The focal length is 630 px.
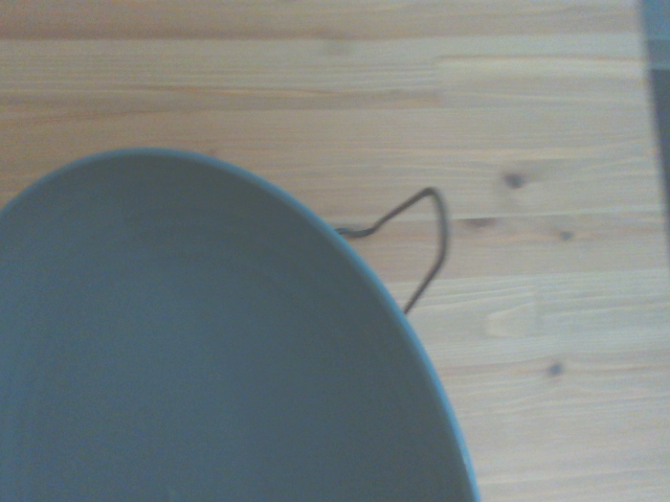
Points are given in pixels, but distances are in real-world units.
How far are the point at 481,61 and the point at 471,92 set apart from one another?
0.030m

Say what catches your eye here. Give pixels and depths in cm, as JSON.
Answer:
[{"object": "boards", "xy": [523, 126], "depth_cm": 51.9}, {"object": "stand", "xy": [444, 235], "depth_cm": 48.2}]

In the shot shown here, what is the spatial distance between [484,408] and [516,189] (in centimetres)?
17.3

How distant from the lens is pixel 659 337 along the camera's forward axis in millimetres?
493

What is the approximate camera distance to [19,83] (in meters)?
0.461

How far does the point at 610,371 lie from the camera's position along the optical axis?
0.479 meters

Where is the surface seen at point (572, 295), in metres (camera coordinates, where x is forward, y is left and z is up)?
(0.490, -0.184, -0.029)

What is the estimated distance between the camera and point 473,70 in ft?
1.712

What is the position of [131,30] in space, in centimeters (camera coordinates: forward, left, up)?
(48.5, 15.2, 17.3)

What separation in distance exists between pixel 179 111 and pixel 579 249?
325 millimetres

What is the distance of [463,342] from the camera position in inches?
18.37

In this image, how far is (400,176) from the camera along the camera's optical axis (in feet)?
1.607

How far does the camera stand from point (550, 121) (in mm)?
524

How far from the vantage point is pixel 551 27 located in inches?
21.41

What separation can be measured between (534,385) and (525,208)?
0.137 meters
